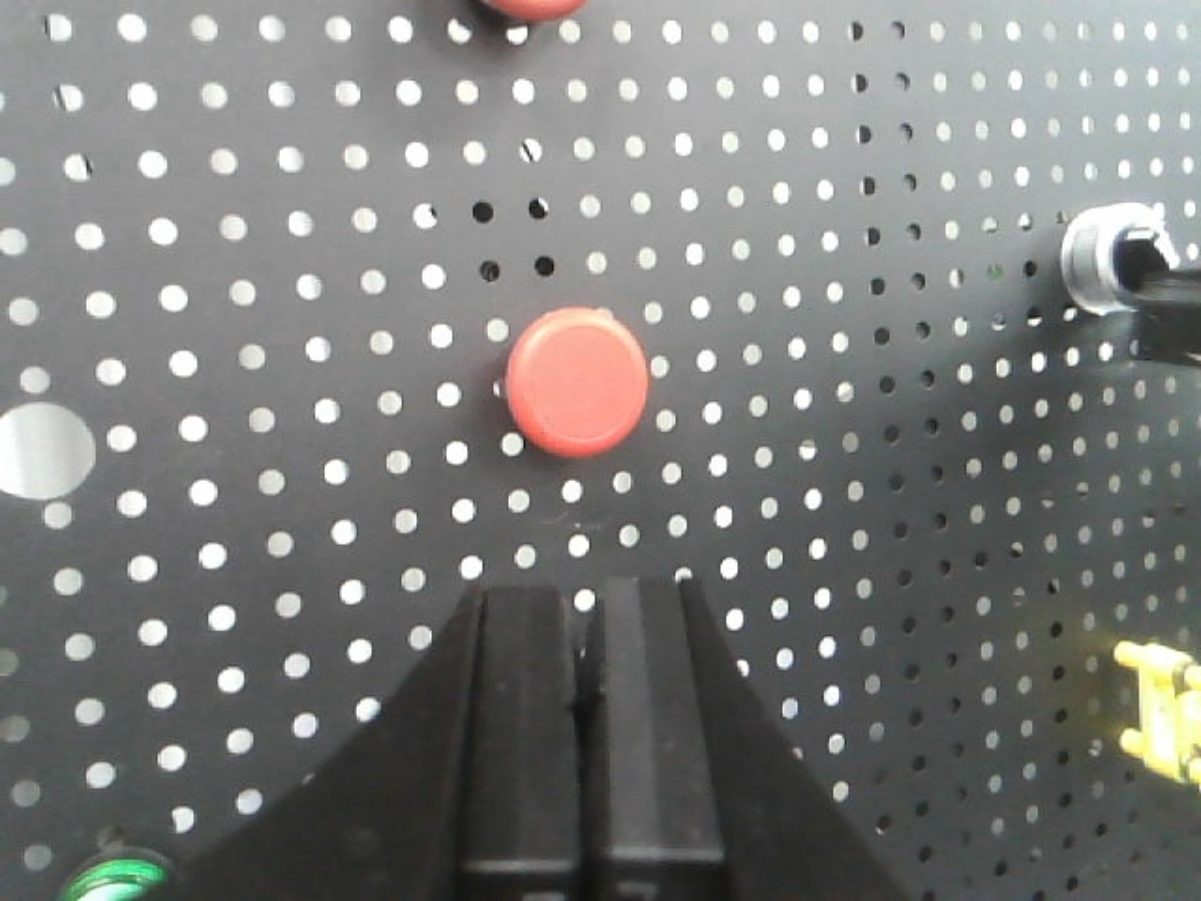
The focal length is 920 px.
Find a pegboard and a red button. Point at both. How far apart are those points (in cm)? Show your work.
Pegboard: at (289, 220), depth ≈ 23.2 cm
Red button: at (577, 383), depth ≈ 24.1 cm
Offset across the image ≈ 8.2 cm
Depth offset = 24.1 − 23.2 = 0.9 cm
Straight-line distance = √(offset across the image² + depth offset²) = √(8.2² + 0.9²) = 8.2 cm
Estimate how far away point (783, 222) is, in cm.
28.2
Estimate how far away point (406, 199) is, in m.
0.24
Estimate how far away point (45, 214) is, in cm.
21.5
